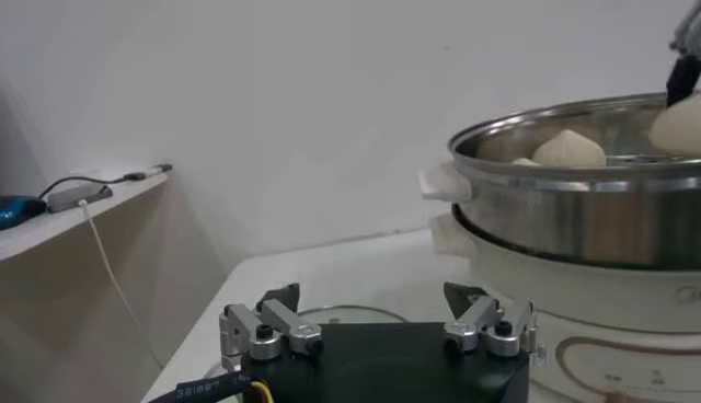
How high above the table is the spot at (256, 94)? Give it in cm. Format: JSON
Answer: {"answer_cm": 31.1}
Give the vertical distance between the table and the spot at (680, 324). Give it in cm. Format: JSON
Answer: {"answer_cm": 10.0}
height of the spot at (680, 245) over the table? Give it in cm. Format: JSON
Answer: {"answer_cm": 16.5}
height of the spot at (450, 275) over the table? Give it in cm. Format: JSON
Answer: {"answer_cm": 0.0}
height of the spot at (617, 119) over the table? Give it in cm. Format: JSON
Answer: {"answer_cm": 19.1}
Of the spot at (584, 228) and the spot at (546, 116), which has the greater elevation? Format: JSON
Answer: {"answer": "spot at (546, 116)"}
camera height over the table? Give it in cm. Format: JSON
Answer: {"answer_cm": 30.7}
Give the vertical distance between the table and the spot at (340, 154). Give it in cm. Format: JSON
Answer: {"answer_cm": 17.3}
